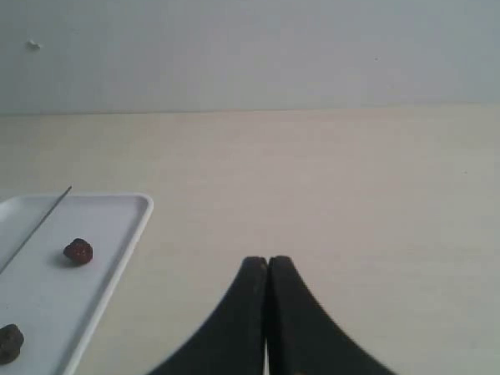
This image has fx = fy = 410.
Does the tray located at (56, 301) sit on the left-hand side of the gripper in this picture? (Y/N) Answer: Y
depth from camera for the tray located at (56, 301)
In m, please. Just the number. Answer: 0.366
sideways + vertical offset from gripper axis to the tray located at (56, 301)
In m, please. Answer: left 0.184, down 0.160
